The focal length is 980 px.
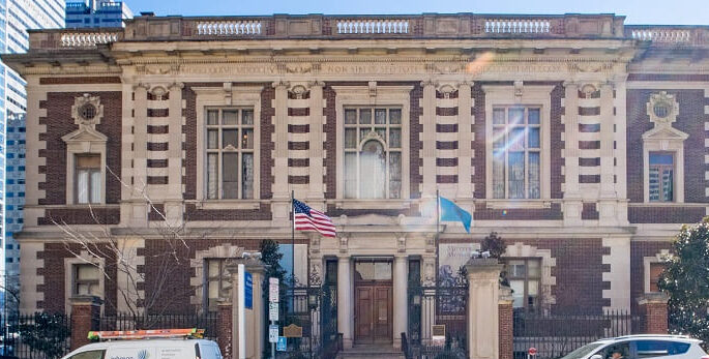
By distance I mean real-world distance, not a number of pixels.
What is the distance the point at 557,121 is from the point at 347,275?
926cm

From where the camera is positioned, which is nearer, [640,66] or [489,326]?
[489,326]

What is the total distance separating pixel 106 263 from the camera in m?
35.5

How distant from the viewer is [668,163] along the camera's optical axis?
35625 millimetres

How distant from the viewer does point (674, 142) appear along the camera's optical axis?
3532 cm

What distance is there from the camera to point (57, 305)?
35.6 metres

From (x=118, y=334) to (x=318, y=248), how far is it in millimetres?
13328

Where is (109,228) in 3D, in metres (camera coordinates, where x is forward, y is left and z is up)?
(35.33, 8.78, -1.74)

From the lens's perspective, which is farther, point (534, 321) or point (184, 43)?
point (184, 43)

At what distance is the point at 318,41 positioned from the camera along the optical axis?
34635 mm

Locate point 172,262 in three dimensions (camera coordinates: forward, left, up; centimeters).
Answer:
(3503, 647, -294)

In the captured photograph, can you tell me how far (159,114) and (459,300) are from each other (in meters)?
12.6

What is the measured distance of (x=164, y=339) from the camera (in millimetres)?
21654

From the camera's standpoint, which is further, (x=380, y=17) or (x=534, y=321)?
(x=380, y=17)

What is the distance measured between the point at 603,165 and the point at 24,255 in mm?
21079

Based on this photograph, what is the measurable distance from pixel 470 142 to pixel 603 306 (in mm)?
7427

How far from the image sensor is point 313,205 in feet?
114

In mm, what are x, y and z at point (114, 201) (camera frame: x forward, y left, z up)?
(35722, 8684, -788)

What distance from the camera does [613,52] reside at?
34.6 metres

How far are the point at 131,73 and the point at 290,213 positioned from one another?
762 cm

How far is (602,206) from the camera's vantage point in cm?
3452
